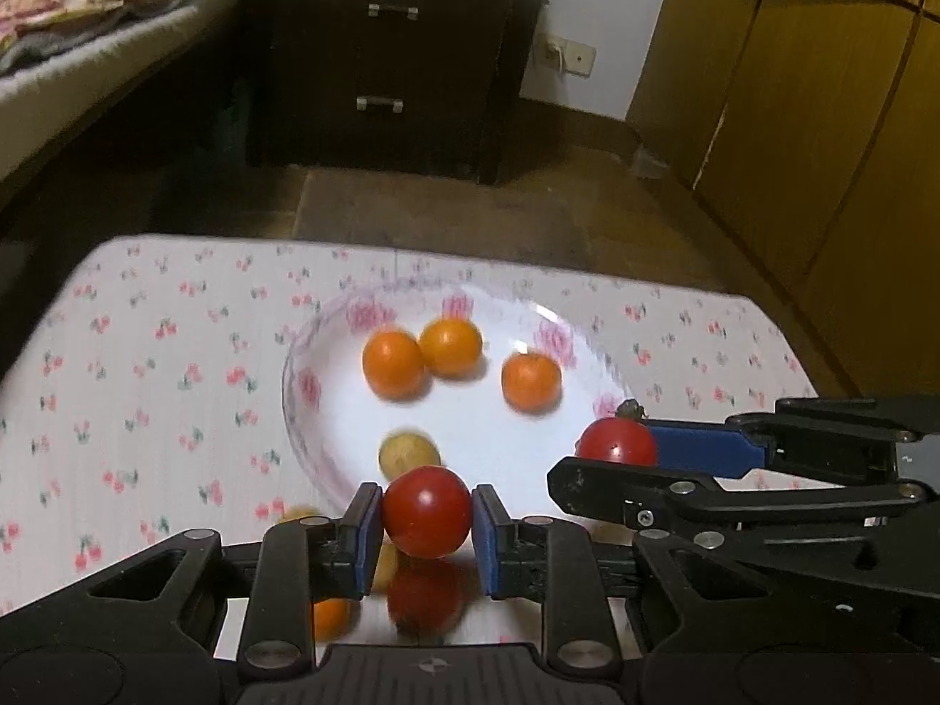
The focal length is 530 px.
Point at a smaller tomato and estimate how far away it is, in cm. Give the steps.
Pixel: (427, 511)
Endpoints: (426, 466), (426, 558)
Size in the image = 558 - 466 = 92 px
True size ≈ 2.6 cm
Depth = focal length × true size / size in the image = 530 × 2.6 / 92 = 15.0 cm
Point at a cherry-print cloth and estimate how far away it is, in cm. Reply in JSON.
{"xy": [135, 421], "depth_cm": 24.7}
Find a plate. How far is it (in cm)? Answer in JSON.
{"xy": [336, 421], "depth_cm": 26.0}
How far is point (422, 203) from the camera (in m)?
0.487
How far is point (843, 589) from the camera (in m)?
0.071
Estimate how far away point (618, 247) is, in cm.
103.5
